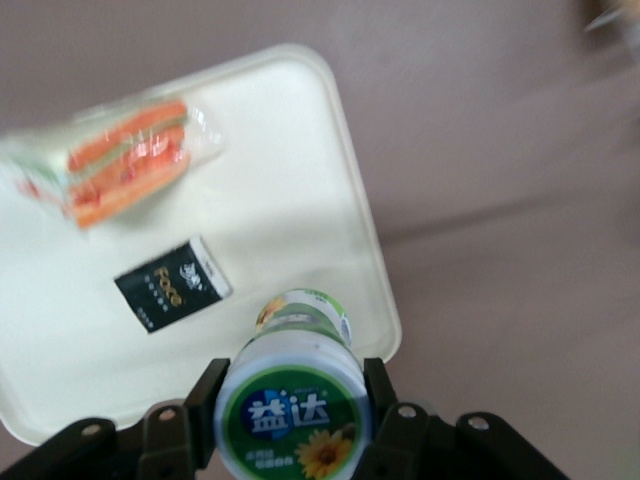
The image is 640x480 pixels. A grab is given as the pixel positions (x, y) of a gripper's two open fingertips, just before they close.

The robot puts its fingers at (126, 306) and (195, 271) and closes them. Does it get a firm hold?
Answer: No

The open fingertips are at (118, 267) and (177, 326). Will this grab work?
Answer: Yes

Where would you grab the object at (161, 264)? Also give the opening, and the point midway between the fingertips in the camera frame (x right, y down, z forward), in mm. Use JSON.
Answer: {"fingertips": [[137, 253], [182, 323]], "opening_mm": 70, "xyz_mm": [-140, 41, 327]}

